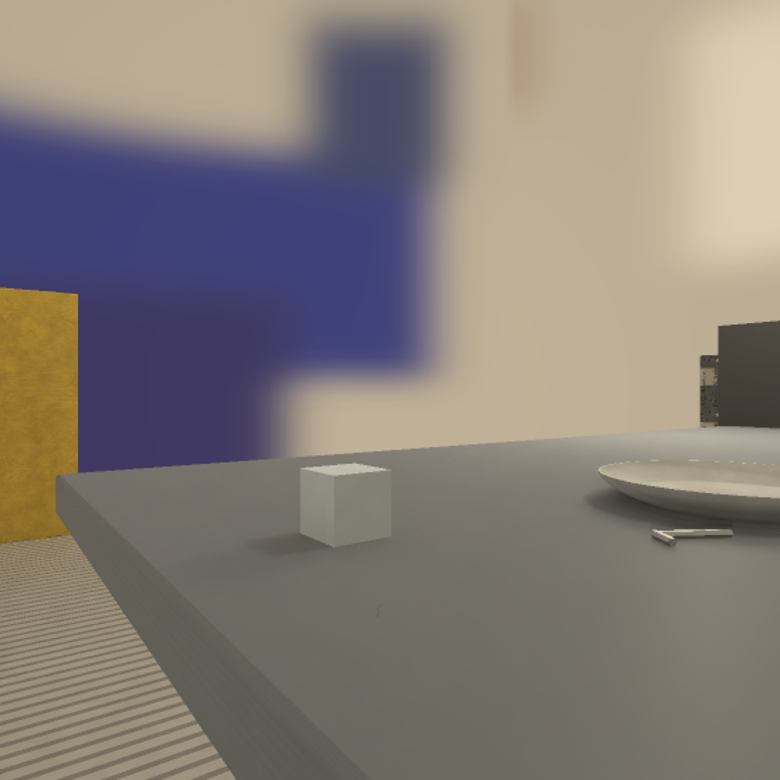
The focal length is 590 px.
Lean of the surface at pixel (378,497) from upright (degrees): 0
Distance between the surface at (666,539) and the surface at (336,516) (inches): 5.2
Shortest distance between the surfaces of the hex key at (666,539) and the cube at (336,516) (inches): 4.2
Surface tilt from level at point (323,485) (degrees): 90
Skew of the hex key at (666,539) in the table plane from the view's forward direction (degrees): 85
